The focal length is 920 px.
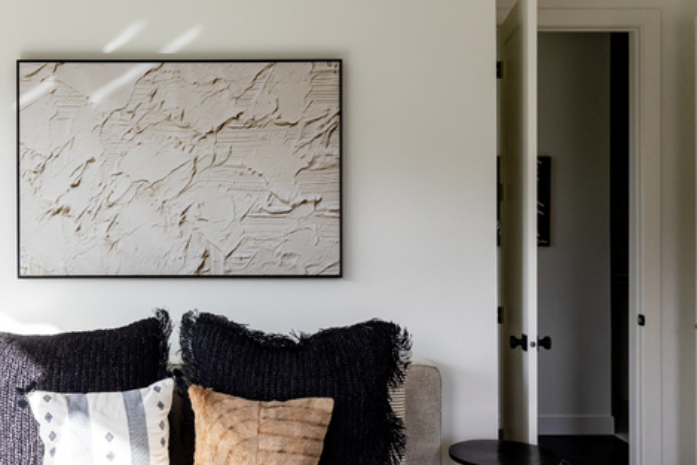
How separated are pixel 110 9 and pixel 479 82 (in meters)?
1.34

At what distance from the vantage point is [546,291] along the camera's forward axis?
18.9ft

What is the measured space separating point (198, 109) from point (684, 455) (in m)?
2.79

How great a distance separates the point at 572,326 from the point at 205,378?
11.5 feet

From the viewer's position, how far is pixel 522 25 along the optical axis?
3400 mm

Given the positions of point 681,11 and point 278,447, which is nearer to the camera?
point 278,447

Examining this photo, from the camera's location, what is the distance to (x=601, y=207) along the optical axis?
581 centimetres

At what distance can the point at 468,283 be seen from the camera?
11.2 feet

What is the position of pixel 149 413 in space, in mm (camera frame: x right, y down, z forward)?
(-569, 519, 2585)

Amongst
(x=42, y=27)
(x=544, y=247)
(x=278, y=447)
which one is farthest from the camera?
(x=544, y=247)

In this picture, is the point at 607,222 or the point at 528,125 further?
the point at 607,222

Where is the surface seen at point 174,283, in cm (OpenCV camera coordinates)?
(-62, 18, 322)

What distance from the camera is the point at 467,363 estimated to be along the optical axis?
3.42 meters

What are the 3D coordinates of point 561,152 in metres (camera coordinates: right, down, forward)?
(1.23, -0.48, 5.72)

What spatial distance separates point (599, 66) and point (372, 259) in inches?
116

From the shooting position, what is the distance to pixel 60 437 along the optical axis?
2.48m

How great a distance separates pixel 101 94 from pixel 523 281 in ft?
5.30

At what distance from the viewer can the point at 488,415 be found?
3.44m

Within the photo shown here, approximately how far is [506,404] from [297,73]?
5.50 ft

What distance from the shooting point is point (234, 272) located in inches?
127

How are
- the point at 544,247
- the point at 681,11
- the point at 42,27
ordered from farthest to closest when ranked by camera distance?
the point at 544,247 > the point at 681,11 > the point at 42,27

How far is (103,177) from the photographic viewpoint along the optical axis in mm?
3141

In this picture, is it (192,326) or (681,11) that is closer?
(192,326)
